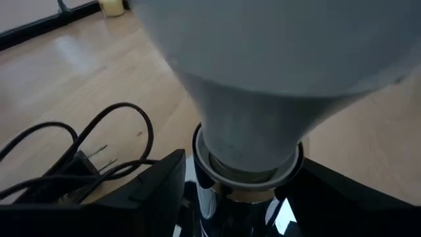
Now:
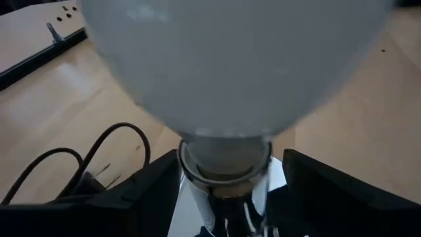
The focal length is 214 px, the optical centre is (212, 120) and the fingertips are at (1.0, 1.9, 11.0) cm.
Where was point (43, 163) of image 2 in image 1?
[34, 135]
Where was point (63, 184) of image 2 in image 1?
[53, 160]
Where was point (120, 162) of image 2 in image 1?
[118, 145]
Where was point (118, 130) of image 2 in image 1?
[121, 109]
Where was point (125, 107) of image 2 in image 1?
[131, 87]
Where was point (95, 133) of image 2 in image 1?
[95, 110]
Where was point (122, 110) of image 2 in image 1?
[126, 90]
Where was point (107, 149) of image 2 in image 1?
[106, 128]
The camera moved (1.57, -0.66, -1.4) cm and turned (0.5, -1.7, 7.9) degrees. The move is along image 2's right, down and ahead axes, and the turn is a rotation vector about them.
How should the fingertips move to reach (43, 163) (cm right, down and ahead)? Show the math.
Match in image 1: (34, 135)
Lens distortion: small
Without the rotation = (34, 135) rotated by (-0.5, 1.7, -7.9) degrees = (48, 160)
Parallax in x = 48 - 43 = 5 px, too small to triangulate
Estimated depth ≈ 22.2 cm
Right of the camera ≈ -17.8 cm
Down from the camera ≈ 4.6 cm
Offset = (right, down, depth) - fingertips = (-17.8, 4.6, 22.2) - (1.0, 1.9, 11.0) = (-18.8, 2.7, 11.2) cm
Between the fingers? no
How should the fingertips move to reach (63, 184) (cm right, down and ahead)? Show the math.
Match in image 1: (53, 160)
Lens distortion: small
Without the rotation = (53, 160) rotated by (-0.5, 1.7, -7.9) degrees = (69, 182)
Parallax in x = 69 - 63 = 6 px, too small to triangulate
Estimated depth ≈ 19.7 cm
Right of the camera ≈ -13.9 cm
Down from the camera ≈ 6.0 cm
Offset = (right, down, depth) - fingertips = (-13.9, 6.0, 19.7) - (1.0, 1.9, 11.0) = (-14.9, 4.1, 8.7) cm
Between the fingers? no
